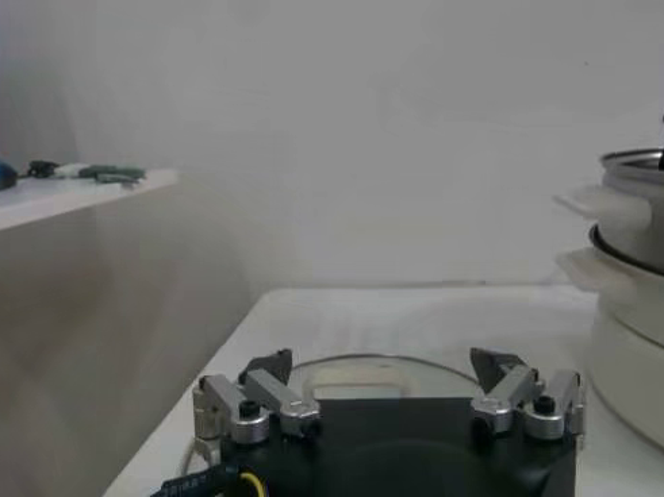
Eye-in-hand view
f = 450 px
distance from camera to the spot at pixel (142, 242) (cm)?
76.7 centimeters

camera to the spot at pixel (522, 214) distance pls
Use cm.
65.6 centimeters

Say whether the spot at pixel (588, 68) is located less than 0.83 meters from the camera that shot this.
yes

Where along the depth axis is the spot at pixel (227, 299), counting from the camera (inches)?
30.4 inches

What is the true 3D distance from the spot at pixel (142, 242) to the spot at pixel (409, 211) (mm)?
448 millimeters

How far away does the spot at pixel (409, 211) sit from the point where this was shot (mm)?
682 millimeters

